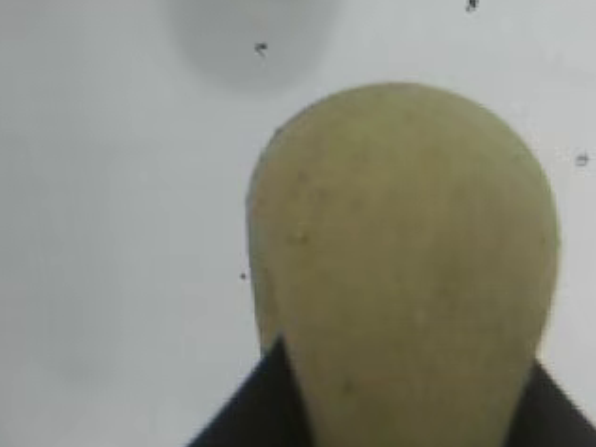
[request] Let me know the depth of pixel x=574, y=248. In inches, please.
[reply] 11.5 inches
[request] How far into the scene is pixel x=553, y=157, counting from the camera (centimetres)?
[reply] 28.6 centimetres
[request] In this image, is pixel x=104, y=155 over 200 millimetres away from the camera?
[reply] yes
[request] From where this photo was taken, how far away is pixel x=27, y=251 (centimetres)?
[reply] 31.8 centimetres
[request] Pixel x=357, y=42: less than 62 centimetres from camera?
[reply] yes
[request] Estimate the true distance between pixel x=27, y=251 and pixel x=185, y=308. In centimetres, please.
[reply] 5.3 centimetres
